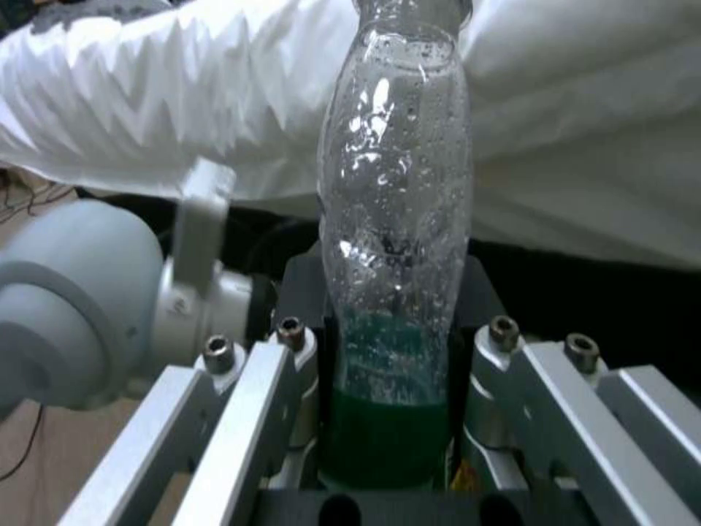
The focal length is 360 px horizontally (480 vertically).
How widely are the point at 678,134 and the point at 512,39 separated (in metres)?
0.127

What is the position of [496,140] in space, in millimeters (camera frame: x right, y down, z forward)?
(120, -76, 292)

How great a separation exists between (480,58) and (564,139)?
0.082 m

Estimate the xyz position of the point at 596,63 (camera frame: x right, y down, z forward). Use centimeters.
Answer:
(17.3, -10.6, 24.6)

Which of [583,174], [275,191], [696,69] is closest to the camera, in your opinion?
[696,69]

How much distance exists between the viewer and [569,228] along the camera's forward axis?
1.054ft

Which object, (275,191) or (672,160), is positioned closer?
(672,160)

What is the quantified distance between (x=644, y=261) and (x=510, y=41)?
192 millimetres

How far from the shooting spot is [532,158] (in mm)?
291

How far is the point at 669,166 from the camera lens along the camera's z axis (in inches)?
10.48

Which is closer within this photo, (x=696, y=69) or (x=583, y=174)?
(x=696, y=69)

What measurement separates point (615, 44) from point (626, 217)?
114 mm

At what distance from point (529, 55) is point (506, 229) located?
0.127 m

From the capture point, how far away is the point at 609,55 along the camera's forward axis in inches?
9.51

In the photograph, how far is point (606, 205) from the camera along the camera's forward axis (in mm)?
298

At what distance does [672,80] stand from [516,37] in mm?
103

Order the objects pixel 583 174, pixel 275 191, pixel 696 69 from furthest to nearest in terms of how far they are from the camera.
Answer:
pixel 275 191
pixel 583 174
pixel 696 69

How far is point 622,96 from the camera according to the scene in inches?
9.78

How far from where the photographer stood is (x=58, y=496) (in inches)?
27.23

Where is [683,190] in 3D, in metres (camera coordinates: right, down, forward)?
(0.257, -0.042, 0.270)

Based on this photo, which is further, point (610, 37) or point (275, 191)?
point (275, 191)

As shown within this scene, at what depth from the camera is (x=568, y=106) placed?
26.3 cm

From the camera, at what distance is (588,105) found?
0.258m
